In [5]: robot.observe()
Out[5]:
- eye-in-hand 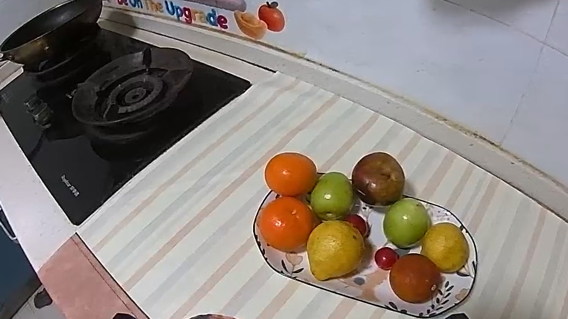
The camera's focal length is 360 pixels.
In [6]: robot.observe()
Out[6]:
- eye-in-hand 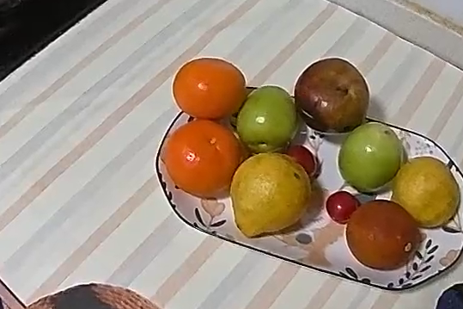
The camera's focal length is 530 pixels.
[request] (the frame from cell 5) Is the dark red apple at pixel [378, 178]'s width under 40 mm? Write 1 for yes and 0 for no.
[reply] 0
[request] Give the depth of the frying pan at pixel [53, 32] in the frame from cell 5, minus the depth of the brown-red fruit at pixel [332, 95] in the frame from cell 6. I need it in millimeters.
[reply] 183 mm
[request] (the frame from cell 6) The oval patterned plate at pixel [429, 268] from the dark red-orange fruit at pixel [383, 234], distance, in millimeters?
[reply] 59 mm
